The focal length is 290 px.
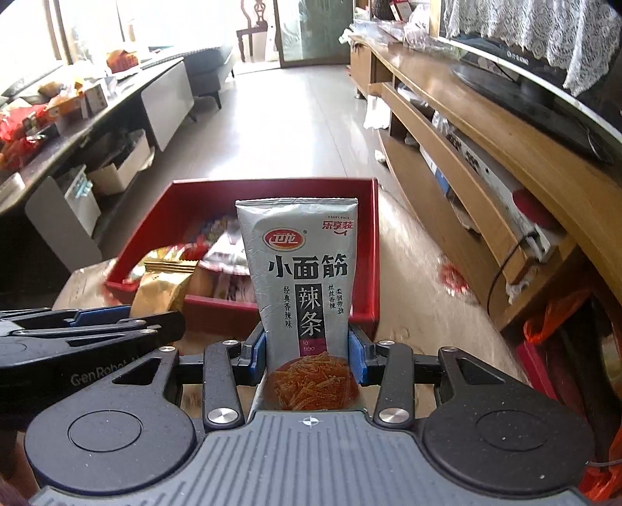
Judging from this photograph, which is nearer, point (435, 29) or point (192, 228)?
point (192, 228)

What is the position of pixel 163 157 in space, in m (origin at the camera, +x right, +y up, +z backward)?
(-0.660, 0.477, -1.121)

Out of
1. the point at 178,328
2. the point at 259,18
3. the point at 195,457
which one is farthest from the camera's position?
the point at 259,18

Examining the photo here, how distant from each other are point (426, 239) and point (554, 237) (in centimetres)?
18.0

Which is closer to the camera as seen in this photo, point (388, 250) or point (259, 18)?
point (388, 250)

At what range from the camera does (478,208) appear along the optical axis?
37.3 cm

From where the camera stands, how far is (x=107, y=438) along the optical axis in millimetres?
40

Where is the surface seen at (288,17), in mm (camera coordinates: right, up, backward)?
(-191, 2065, -1785)

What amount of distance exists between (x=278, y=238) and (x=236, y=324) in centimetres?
16.4

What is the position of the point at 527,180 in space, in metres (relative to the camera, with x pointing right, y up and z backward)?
(0.254, 0.098, -0.262)

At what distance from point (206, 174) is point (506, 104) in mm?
963

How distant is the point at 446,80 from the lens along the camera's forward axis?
0.516 meters

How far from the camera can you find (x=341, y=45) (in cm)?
202.2

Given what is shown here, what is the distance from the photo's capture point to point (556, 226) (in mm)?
281

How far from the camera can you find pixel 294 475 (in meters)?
0.041

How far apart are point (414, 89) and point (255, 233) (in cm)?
53.9

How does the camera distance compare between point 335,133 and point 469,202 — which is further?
point 335,133

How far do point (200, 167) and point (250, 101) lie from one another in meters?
0.766

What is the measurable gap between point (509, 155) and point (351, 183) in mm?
212

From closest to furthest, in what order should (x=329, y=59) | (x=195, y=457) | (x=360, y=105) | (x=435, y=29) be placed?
(x=195, y=457) < (x=435, y=29) < (x=360, y=105) < (x=329, y=59)

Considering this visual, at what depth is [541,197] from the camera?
24.7cm

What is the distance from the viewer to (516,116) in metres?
0.388

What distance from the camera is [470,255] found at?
520 mm
